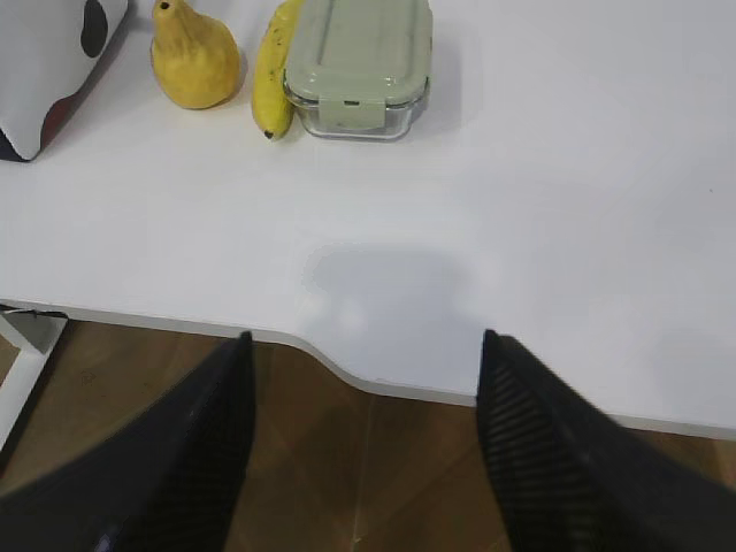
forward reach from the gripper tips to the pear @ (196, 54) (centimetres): 37
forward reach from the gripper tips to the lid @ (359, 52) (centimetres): 35
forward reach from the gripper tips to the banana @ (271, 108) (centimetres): 35
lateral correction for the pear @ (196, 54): left
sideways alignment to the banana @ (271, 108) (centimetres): left 7
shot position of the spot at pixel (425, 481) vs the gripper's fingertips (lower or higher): lower
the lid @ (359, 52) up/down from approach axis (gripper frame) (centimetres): up 4
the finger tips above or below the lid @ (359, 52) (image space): below
